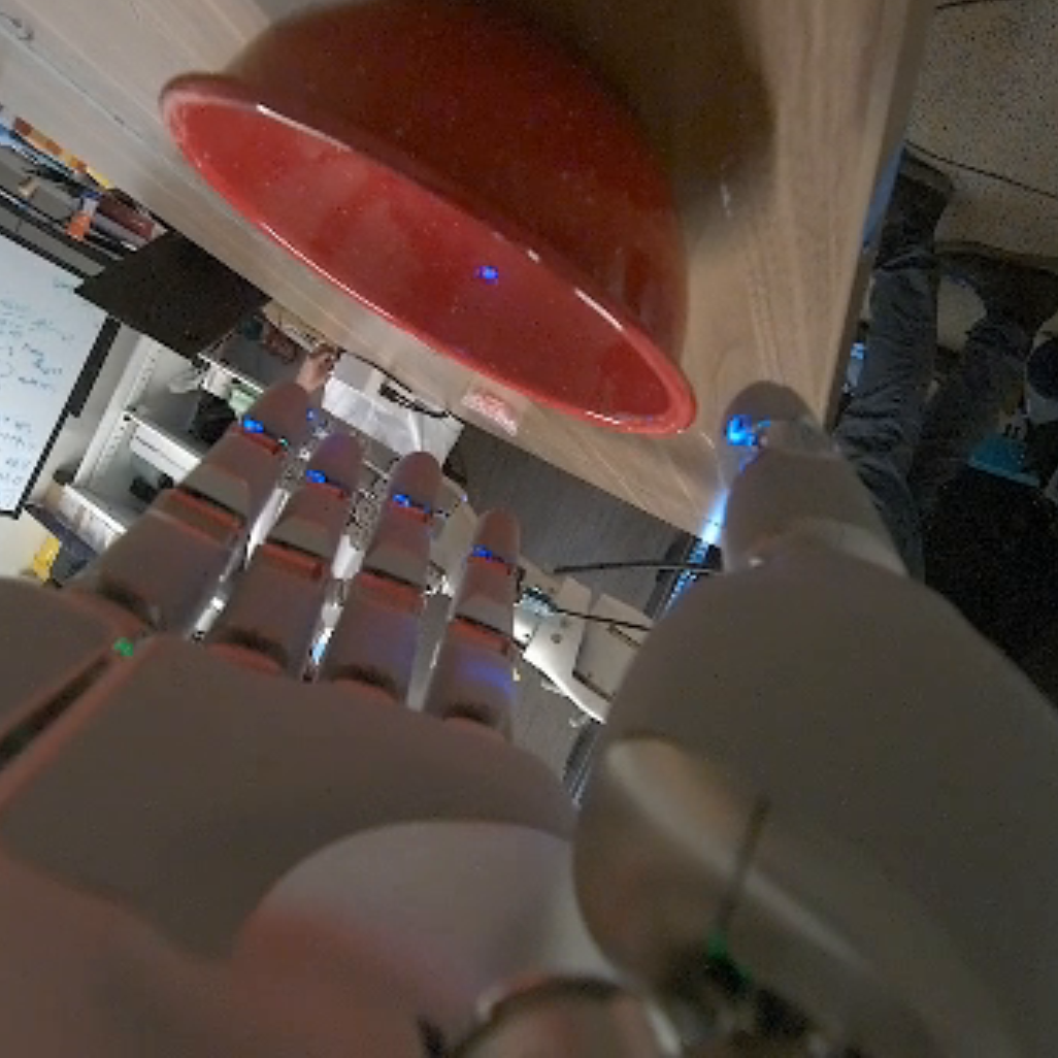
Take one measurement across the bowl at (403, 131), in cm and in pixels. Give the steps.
Physical span ≈ 11.0 cm
Edges: (260, 34), (681, 327)
Span in the image = sqrt((681 - 260)^2 + (327 - 34)^2) = 513 px
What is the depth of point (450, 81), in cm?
13.7
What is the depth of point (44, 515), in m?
2.413
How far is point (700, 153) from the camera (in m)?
0.176
